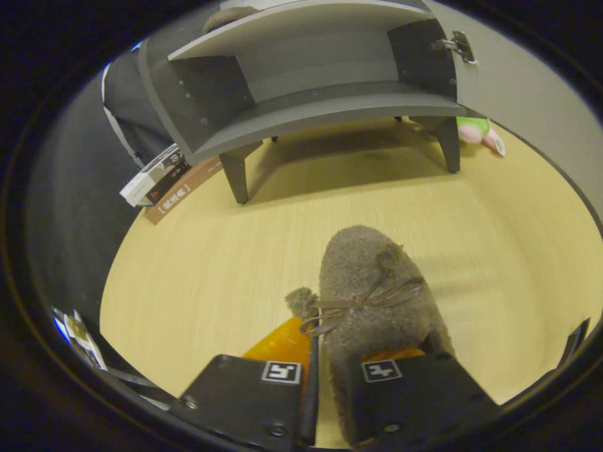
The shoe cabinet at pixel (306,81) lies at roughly 36.6 centimeters from the camera.
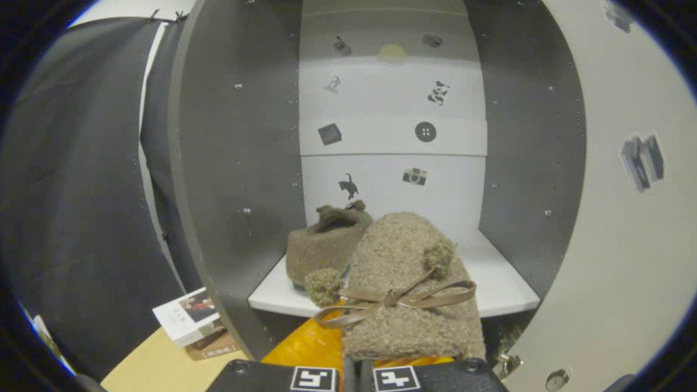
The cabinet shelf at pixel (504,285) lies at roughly 23.2 centimeters from the camera.
